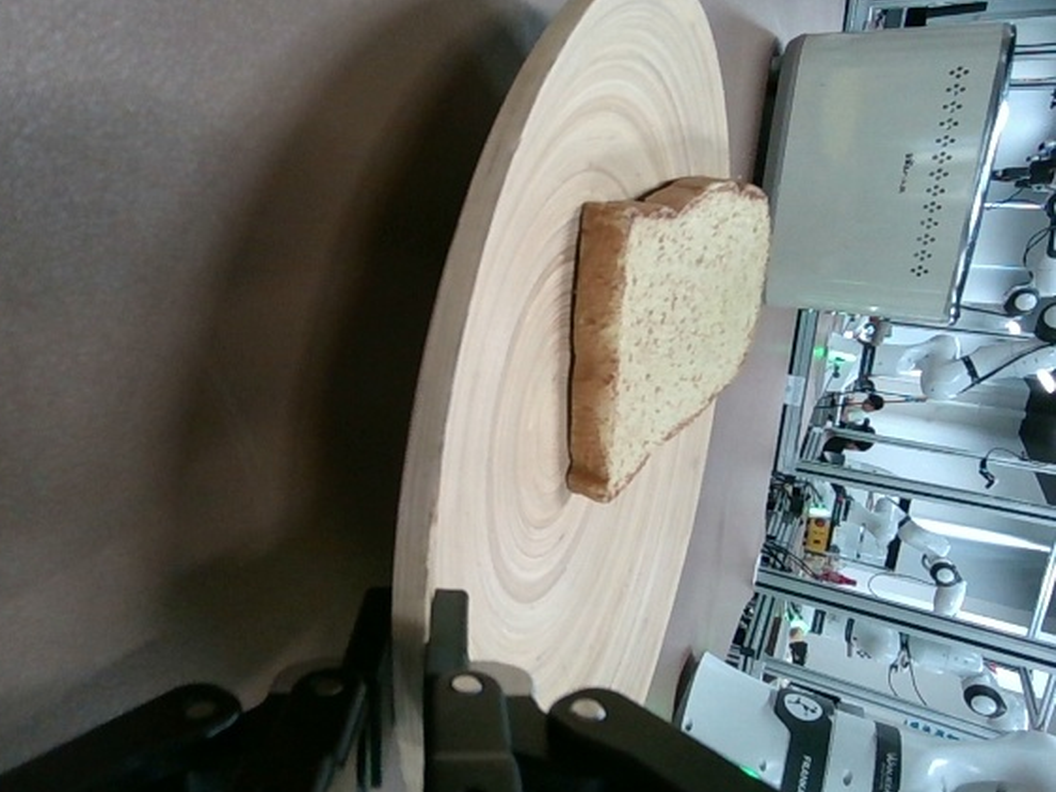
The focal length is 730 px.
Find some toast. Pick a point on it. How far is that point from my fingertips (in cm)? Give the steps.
Where the fingertips would meet: at (413, 660), depth ≈ 16.4 cm
Toast: at (661, 330), depth ≈ 28.3 cm
Forward = object depth - fingertip depth = 28.3 - 16.4 = 11.9 cm
Right of the fingertips ≈ 8.9 cm
Down from the fingertips ≈ -8.3 cm
Distance = sqrt(forward^2 + right^2 + down^2) = sqrt(11.9^2 + 8.9^2 + (-8.3)^2) = 17.0 cm
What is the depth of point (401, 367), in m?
0.20
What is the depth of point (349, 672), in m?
0.12
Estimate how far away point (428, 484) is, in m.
0.14
